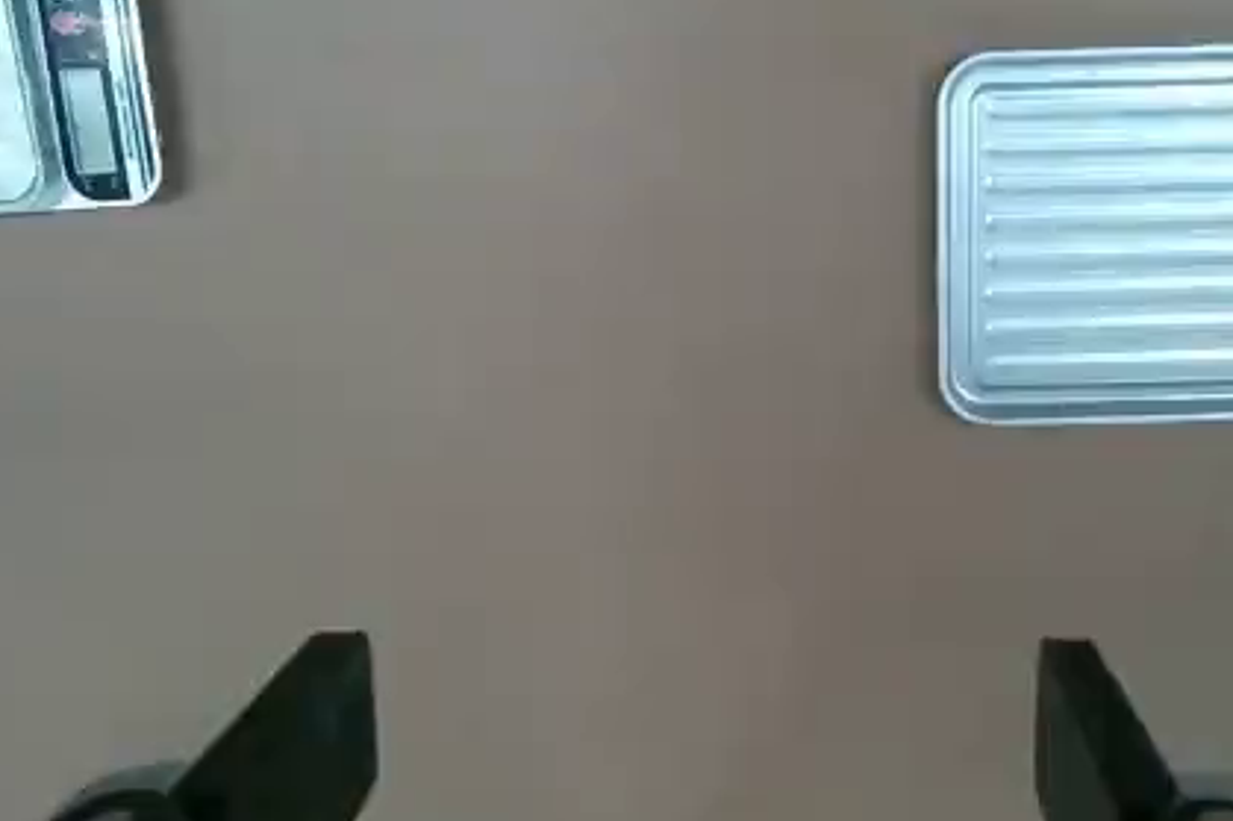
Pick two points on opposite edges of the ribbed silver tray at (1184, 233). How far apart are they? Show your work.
Physical span ≈ 19.7 cm
Edge pixels: (1187, 48), (1187, 419)
Span in the image = 419 - 48 = 371 px
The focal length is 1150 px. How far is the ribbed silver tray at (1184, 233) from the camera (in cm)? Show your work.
Distance from the camera = focal length · physical span / span in the image = 1150 · 19.7 / 371 = 61.1 cm
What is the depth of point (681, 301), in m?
0.620
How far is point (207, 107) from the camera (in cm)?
60.5
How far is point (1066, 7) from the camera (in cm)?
59.0
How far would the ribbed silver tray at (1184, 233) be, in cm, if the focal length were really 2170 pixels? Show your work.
Distance from the camera = focal length · physical span / span in the image = 2170 · 19.7 / 371 = 115.2 cm
